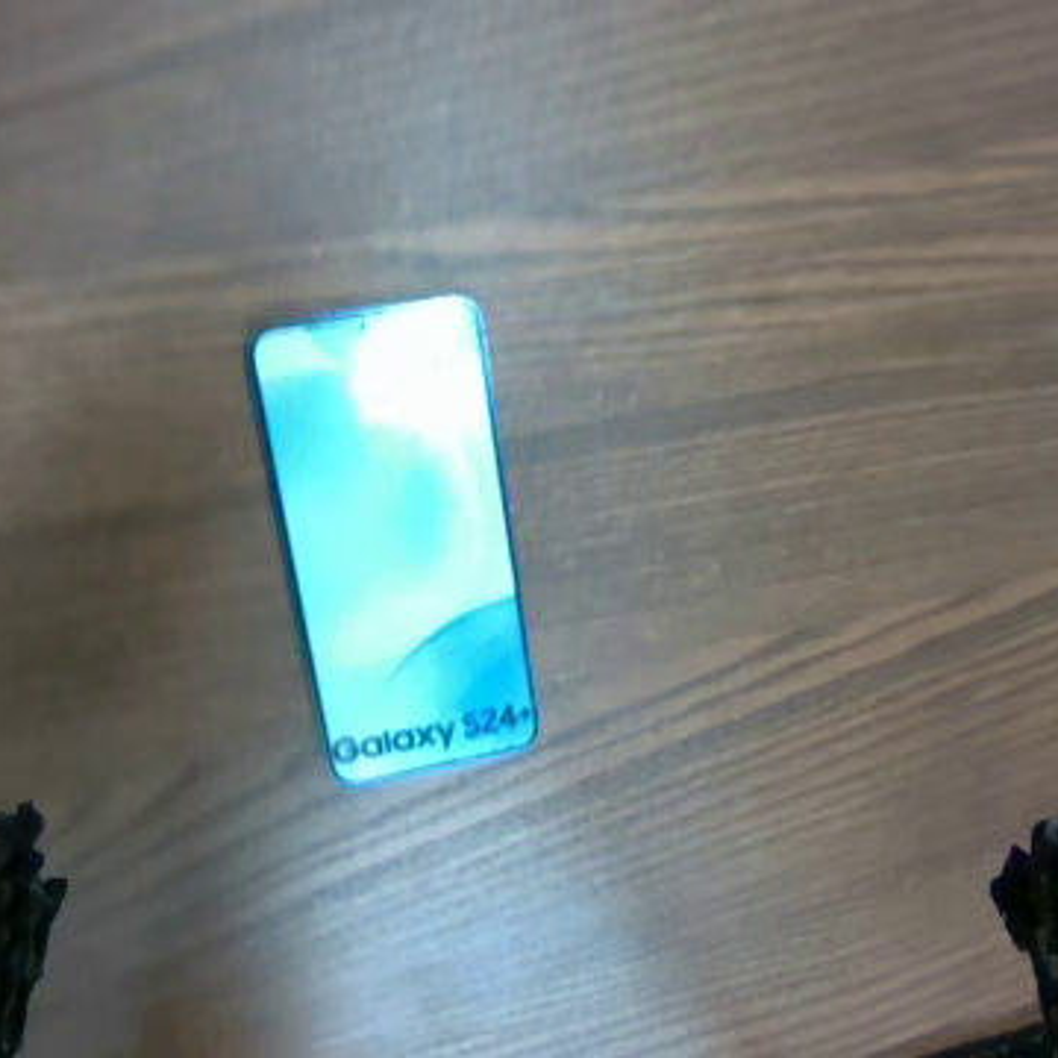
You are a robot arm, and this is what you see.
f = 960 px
A grasp on the phone requires a jaw opening of about 7 cm.
At full length, the phone measures close to 16 cm.
